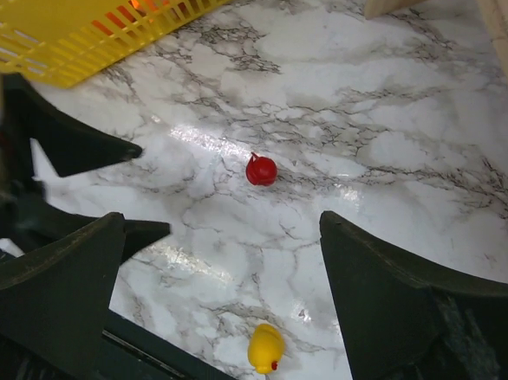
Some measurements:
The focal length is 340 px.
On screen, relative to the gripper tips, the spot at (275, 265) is lower.
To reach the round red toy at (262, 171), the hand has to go right.
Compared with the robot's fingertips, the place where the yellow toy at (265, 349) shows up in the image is lower.
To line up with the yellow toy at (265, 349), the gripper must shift right.
